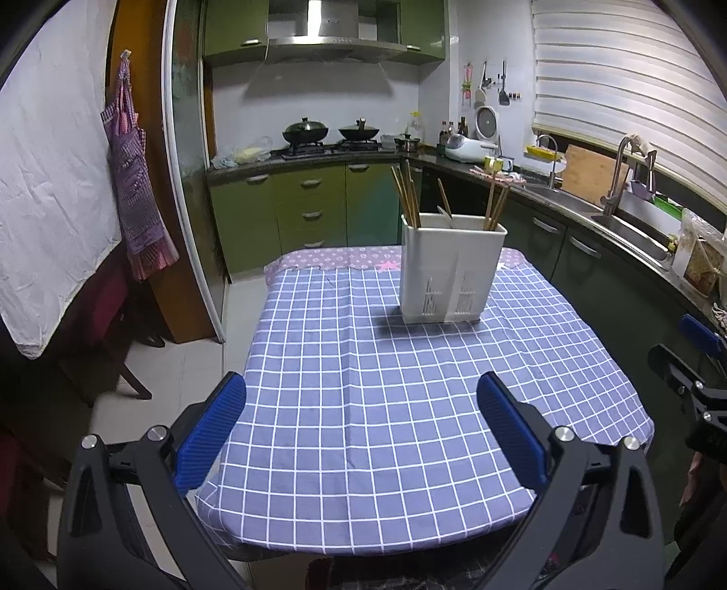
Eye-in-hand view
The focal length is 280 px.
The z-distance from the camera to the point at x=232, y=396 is 10 centimetres.
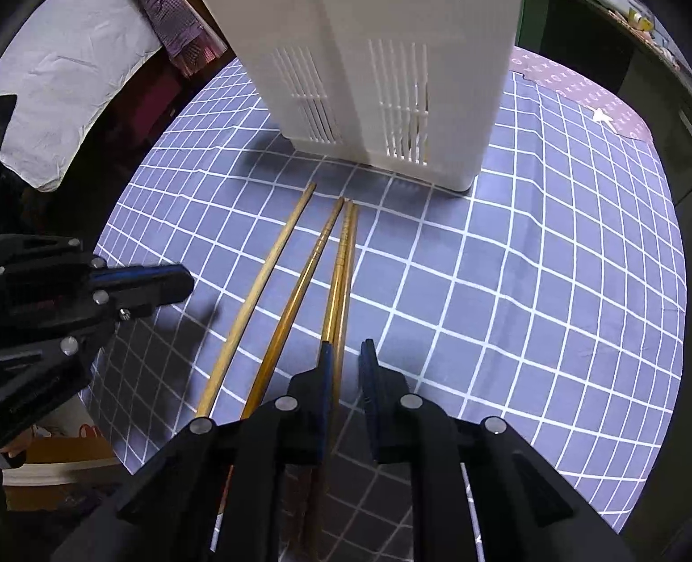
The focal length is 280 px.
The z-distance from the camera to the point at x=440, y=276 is 14 centimetres.
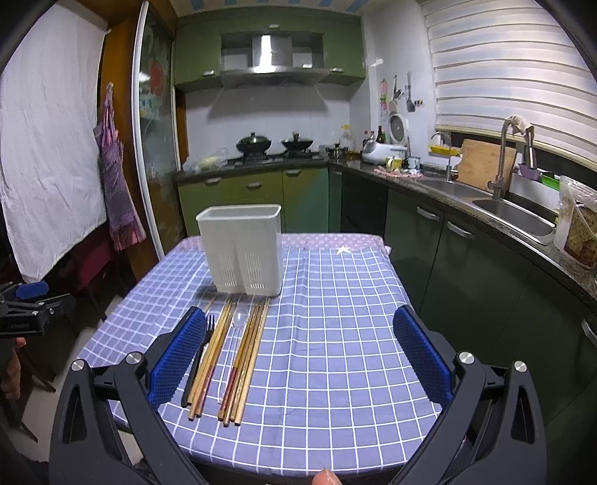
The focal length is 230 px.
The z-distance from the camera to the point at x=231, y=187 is 178 centimetres.
